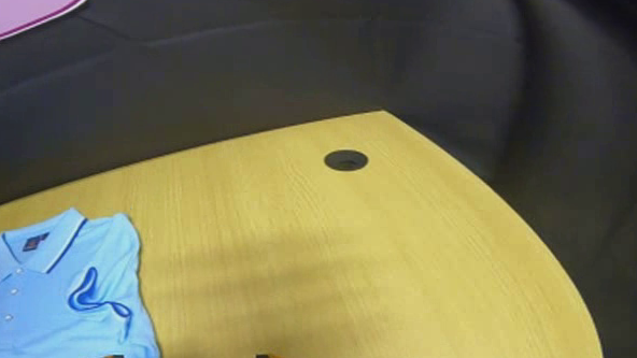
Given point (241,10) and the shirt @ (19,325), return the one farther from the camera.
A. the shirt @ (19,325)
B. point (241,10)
B.
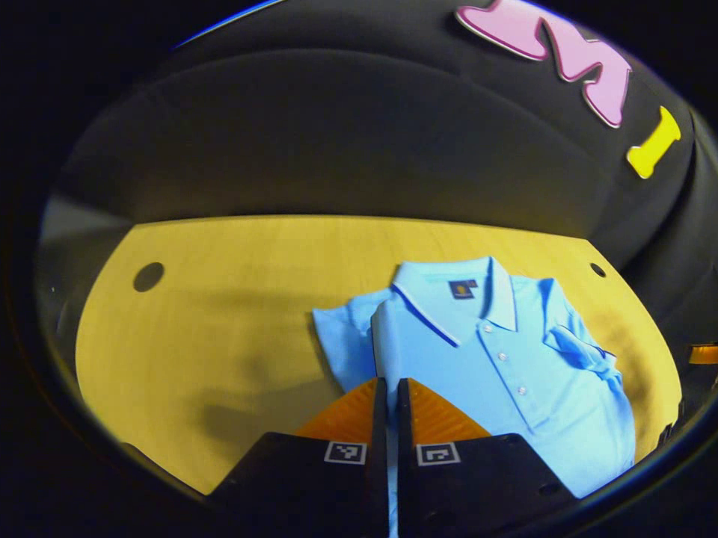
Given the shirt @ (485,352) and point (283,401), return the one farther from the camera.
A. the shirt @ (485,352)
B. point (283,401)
A.
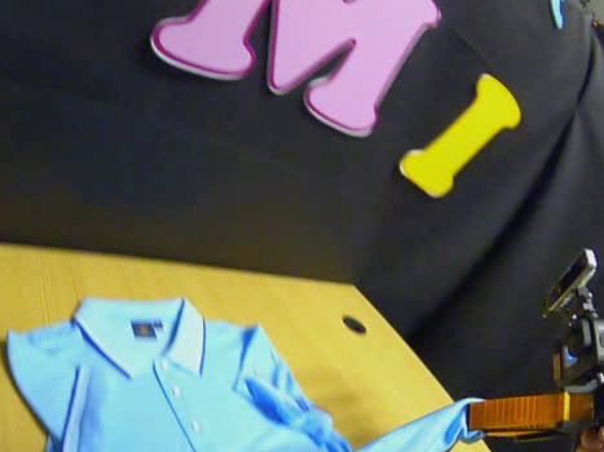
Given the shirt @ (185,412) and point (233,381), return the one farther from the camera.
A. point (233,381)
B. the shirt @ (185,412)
A.
